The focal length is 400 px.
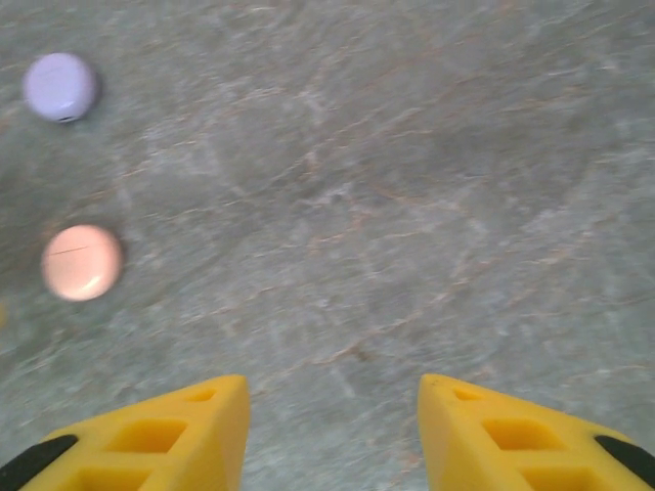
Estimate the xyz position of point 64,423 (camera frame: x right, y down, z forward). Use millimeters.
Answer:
(-176, 120, 262)

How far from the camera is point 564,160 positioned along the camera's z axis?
0.792 ft

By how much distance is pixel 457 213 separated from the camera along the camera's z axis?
246mm

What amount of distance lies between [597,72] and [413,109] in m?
0.11

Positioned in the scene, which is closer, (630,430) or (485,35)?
(630,430)

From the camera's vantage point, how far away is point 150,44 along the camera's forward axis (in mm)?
296

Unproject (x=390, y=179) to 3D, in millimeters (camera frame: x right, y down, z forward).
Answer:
(37, -40, 255)

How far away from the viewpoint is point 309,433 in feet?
0.78

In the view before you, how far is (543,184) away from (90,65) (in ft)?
1.09

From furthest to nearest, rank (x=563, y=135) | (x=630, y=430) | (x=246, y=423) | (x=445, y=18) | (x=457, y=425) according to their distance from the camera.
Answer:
(x=445, y=18) → (x=563, y=135) → (x=630, y=430) → (x=246, y=423) → (x=457, y=425)

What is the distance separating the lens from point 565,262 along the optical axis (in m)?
0.23

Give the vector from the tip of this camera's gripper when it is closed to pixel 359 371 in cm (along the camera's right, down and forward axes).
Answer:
(1.7, 4.3, 14.7)

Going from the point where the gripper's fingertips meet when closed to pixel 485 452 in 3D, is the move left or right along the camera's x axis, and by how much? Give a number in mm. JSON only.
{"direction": "right", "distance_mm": 23}

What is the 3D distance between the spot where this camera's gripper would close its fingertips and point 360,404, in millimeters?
157

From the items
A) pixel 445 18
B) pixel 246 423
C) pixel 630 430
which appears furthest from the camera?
pixel 445 18

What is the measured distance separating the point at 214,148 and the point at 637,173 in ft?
0.87

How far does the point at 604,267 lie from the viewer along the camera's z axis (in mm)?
229

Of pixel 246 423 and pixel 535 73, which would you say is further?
pixel 535 73

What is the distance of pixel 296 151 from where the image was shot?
0.27 meters

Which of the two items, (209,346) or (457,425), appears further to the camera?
(209,346)

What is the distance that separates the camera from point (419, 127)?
0.844 feet

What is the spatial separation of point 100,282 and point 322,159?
0.16 m

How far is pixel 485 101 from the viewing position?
9.98 inches

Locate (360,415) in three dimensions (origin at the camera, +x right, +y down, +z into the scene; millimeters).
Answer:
(17, 103, 236)

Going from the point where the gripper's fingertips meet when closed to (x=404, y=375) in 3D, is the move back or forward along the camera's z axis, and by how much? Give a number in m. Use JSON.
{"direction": "forward", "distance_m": 0.143}

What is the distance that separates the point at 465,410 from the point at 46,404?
30.0 cm

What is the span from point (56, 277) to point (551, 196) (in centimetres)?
31.4
